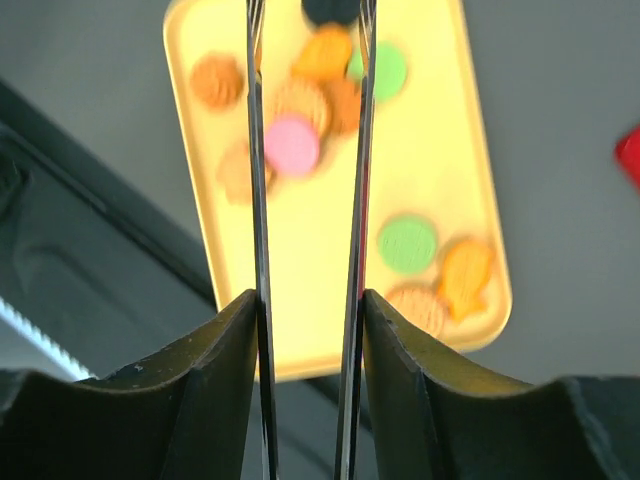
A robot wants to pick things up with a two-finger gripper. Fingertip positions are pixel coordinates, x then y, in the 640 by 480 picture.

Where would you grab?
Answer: [[377, 277], [438, 215]]

